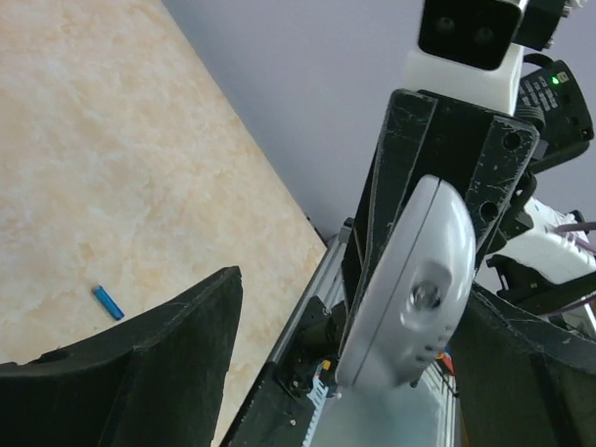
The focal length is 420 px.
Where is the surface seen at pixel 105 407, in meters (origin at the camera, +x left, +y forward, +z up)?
(0.028, 0.064, -0.027)

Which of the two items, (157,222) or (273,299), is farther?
(273,299)

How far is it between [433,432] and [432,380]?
0.13 m

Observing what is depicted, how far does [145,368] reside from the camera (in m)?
0.08

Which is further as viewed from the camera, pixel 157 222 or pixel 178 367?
pixel 157 222

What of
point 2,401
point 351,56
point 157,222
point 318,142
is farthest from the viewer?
point 318,142

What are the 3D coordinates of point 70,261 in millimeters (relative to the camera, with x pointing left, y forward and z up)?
(241, 474, -41)

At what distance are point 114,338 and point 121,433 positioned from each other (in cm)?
2.3

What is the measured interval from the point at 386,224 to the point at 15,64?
51.8 centimetres

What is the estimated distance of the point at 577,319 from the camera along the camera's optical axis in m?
0.91

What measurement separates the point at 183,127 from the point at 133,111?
0.291 ft

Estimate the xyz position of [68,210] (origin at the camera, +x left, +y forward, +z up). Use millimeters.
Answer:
(254, 493, 14)

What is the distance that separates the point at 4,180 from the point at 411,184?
0.43m

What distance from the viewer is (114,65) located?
0.63 metres

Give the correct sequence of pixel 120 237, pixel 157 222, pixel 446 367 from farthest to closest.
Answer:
pixel 446 367, pixel 157 222, pixel 120 237

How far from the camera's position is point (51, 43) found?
1.835 feet

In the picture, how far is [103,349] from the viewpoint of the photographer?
3.17 inches

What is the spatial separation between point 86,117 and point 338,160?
472 millimetres

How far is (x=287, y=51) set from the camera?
805mm

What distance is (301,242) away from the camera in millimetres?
838

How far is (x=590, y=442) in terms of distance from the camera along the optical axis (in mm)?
58

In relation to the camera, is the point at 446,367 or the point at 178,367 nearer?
the point at 178,367

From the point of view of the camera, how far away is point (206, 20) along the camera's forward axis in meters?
0.83
